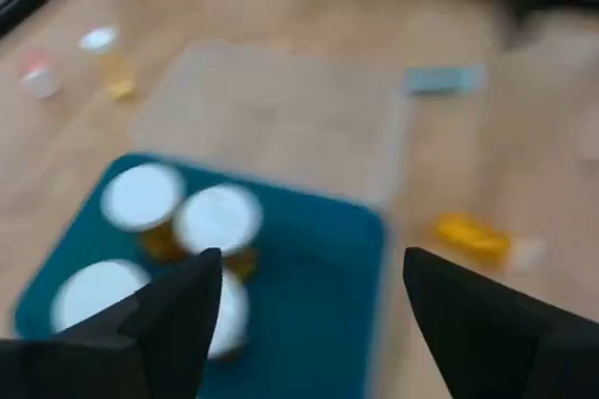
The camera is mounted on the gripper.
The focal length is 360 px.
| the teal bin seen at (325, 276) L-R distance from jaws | Right: 2.1 cm |
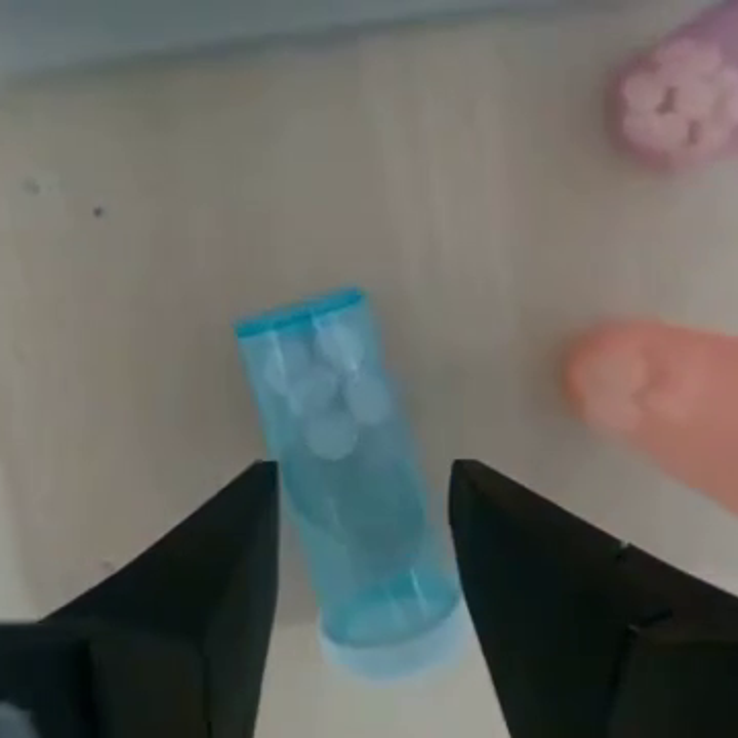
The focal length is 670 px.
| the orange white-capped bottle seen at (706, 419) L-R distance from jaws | Right: 4.0 cm |
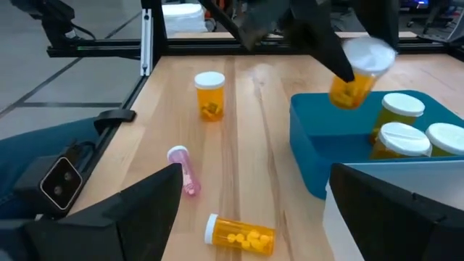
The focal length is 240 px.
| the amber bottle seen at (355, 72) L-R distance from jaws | Right: 9.9 cm |
